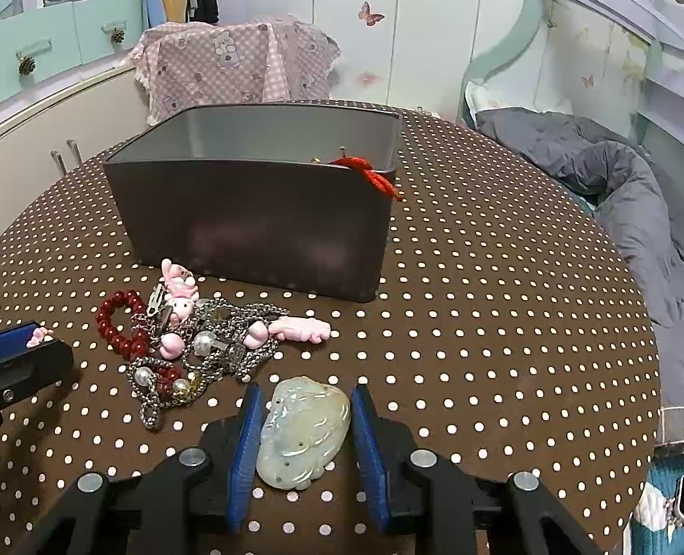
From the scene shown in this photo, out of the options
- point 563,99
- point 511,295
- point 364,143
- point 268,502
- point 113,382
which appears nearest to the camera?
point 268,502

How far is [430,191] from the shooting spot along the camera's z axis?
0.257 metres

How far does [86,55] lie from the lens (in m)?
0.679

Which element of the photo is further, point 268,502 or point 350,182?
point 350,182

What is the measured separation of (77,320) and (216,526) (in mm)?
149

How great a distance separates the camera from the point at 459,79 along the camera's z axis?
148.6cm

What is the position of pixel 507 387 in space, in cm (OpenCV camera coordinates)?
(7.4, 4.7, 13.5)

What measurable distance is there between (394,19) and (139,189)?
172.5cm

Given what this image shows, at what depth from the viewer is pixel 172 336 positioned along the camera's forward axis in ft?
0.431

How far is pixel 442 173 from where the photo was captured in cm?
28.5

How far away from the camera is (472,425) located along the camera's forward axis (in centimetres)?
12.2

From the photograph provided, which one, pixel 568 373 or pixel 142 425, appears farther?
pixel 568 373

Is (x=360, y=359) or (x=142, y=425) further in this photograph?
(x=360, y=359)

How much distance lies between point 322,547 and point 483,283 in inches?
6.05

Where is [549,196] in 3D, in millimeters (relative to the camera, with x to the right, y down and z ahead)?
(202, -82, 286)

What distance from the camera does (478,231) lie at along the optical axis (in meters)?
0.223

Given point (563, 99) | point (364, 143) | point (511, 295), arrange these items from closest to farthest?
point (511, 295)
point (364, 143)
point (563, 99)

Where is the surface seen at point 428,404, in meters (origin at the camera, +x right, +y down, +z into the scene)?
(0.035, 0.050, 0.128)

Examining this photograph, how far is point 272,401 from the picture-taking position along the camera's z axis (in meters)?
0.119

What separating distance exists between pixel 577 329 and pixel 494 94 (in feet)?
5.614

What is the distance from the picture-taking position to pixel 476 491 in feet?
0.217

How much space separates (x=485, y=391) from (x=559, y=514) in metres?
0.084

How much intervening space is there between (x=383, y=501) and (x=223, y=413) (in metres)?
0.078
